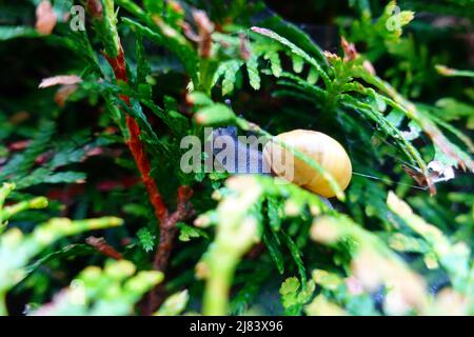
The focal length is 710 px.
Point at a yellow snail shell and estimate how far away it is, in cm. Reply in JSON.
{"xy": [314, 152], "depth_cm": 15.4}
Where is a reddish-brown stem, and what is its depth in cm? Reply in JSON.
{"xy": [103, 248], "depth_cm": 16.6}
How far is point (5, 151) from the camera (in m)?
0.20
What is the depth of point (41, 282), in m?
0.19
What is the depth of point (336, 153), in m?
0.15
